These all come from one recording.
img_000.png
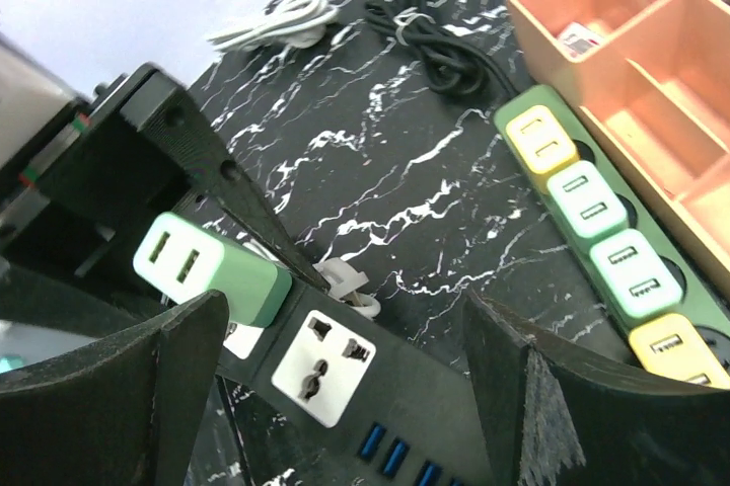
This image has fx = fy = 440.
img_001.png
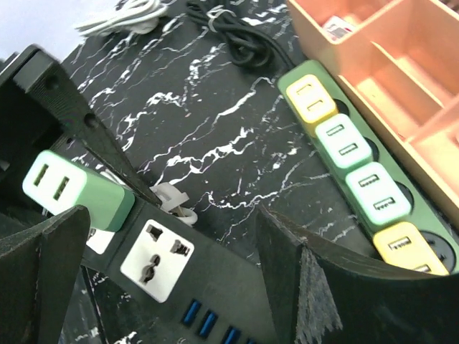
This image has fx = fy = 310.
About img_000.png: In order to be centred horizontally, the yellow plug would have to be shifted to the left.
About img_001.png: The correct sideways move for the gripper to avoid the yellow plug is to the left.
